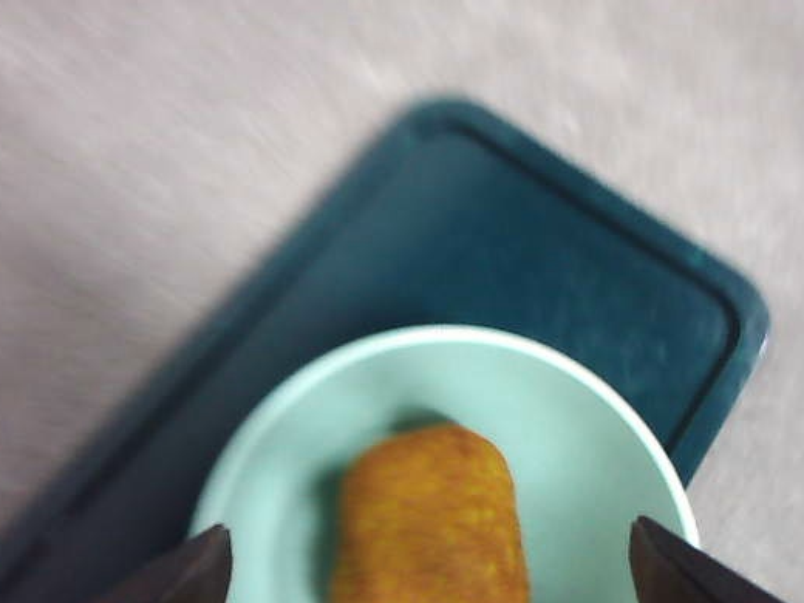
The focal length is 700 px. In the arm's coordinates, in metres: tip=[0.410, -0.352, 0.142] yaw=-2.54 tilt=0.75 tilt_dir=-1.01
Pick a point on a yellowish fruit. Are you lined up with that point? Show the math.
Yellowish fruit: at (430, 562)
Going straight down, the gripper lands at: (429, 579)
Error right in the picture ≈ 0.000 m
Error up in the picture ≈ 0.005 m
Picture right, in the arm's axes = (cos(yaw), sin(yaw)) = (cos(-2.54), sin(-2.54)) = (-0.824, -0.566)
Picture up, in the arm's axes = (-sin(yaw), cos(yaw)) = (0.566, -0.824)
Move = error right × picture right + error up × picture up = 0.000 × (-0.824, -0.566) + 0.005 × (0.566, -0.824) = (0.003, -0.004) m
New position = tip + move = (0.410, -0.352) + (0.003, -0.004) = (0.413, -0.356) m
Distance to move = √(0.003² + (-0.004)²) = 0.005 m
Lined up (within 0.02 m)? 0.005 < 0.02, so yes
